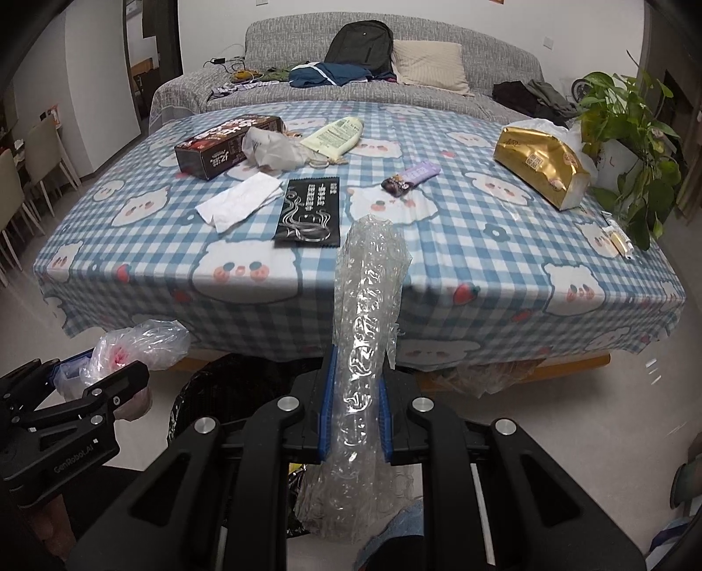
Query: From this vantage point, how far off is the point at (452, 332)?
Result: In camera coordinates, the point at (452, 332) has a depth of 10.1 inches.
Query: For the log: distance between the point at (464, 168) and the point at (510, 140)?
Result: The direct distance between the point at (464, 168) and the point at (510, 140) works out to 4.6 inches.
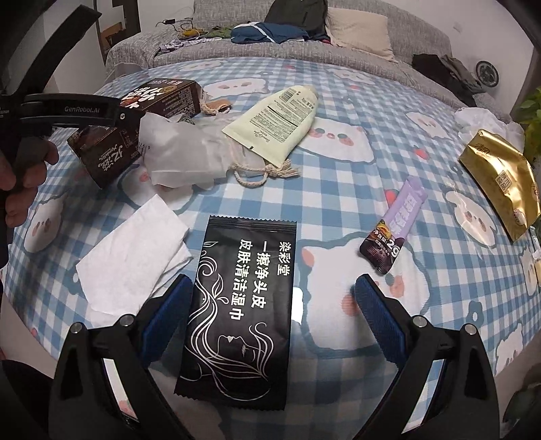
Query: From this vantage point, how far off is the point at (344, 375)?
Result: In camera coordinates, the point at (344, 375) has a depth of 3.6 inches.
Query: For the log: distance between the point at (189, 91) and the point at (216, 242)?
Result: The direct distance between the point at (189, 91) and the point at (216, 242) works out to 6.5 inches.
